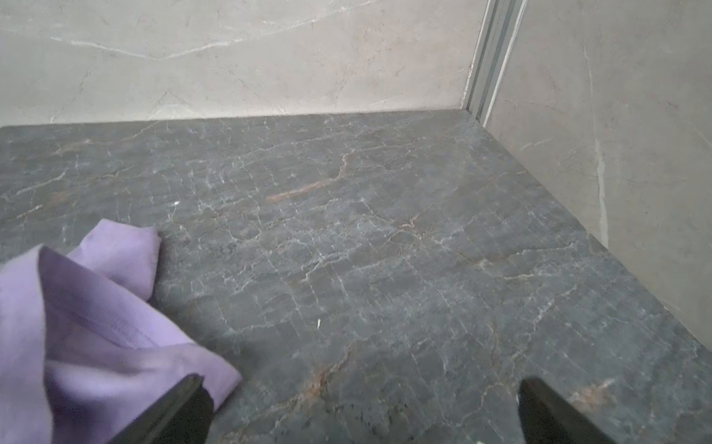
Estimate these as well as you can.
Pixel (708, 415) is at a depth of 7 in.
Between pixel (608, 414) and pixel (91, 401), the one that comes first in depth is pixel (91, 401).
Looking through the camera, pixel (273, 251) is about 10 in away.
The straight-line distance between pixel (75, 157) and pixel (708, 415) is 21 in.
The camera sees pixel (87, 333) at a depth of 8 in.
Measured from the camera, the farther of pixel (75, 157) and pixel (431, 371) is pixel (75, 157).
